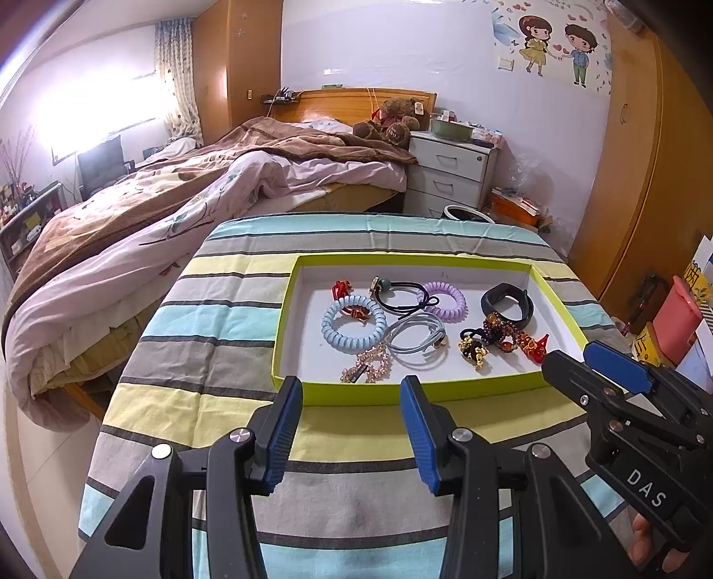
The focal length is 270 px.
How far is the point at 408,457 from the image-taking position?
6.32 inches

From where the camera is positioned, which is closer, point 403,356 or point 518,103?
point 403,356

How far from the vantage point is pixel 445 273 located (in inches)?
11.47

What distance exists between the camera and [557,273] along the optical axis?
33.5cm

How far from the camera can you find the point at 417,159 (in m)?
1.16

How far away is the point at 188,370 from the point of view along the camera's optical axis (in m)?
0.19

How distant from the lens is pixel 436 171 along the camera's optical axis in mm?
1149

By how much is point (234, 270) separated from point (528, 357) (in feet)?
1.10

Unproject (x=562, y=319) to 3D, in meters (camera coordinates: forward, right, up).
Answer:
(0.230, 0.222, -0.008)

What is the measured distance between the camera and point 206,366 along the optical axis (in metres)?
0.20

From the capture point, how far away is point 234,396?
18.5 cm

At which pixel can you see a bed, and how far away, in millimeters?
(178, 214), 537 millimeters

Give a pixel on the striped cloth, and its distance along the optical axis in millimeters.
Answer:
(214, 338), 224 millimeters

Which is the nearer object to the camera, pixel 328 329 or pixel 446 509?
pixel 446 509

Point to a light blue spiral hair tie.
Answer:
(354, 322)

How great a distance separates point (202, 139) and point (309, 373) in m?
2.86

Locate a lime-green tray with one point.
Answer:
(308,396)

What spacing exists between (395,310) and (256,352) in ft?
0.43

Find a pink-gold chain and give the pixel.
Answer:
[367,367]

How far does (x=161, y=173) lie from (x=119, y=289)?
1.12m

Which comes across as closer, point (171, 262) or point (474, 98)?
point (171, 262)

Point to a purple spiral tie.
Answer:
(445,303)

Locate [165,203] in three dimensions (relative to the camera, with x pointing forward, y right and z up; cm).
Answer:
(64.2, -57.2, 32.9)
